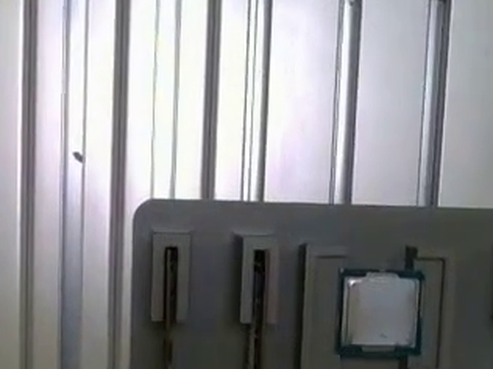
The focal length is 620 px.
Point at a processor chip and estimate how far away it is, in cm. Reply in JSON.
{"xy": [381, 312], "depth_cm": 25.9}
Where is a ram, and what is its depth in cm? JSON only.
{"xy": [251, 361], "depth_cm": 26.5}
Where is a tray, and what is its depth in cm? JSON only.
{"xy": [197, 229], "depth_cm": 26.6}
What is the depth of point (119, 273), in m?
0.276
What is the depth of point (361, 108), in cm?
27.0
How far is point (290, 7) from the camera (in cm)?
26.6
